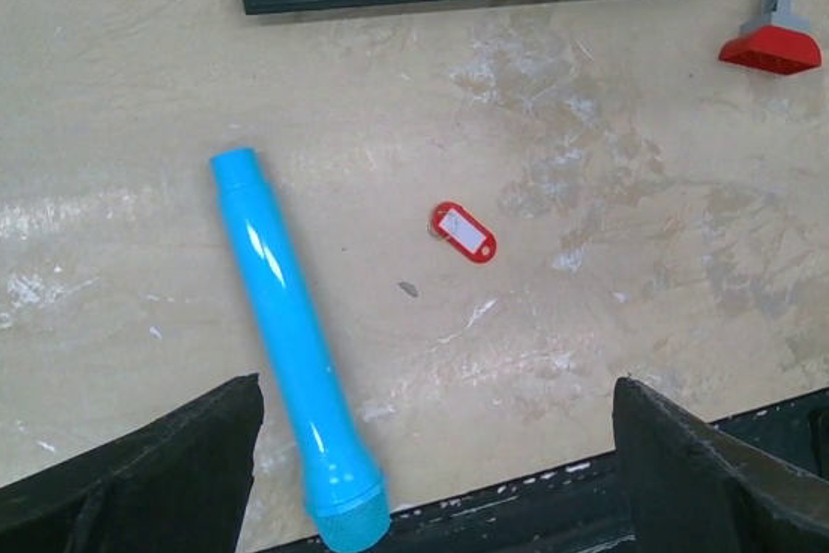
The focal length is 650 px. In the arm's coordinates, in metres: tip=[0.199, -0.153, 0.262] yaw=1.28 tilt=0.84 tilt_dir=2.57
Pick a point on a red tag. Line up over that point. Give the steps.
Red tag: at (454, 225)
Where the gripper would land: (329, 304)
Gap right in the image ≈ 0.077 m
Gap up in the image ≈ 0.049 m
Image right, in the arm's axes = (cos(yaw), sin(yaw)) = (cos(1.28), sin(1.28)) = (0.287, 0.958)
Image up, in the arm's axes = (-sin(yaw), cos(yaw)) = (-0.958, 0.287)
Move = gap right × image right + gap up × image up = 0.077 × (0.287, 0.958) + 0.049 × (-0.958, 0.287) = (-0.025, 0.088) m
Goal = tip + move = (0.199, -0.153) + (-0.025, 0.088) = (0.174, -0.065) m
Distance to move = √((-0.025)² + 0.088²) = 0.091 m
Lined up before moving (within 0.02 m)? 0.091 ≥ 0.02, so no
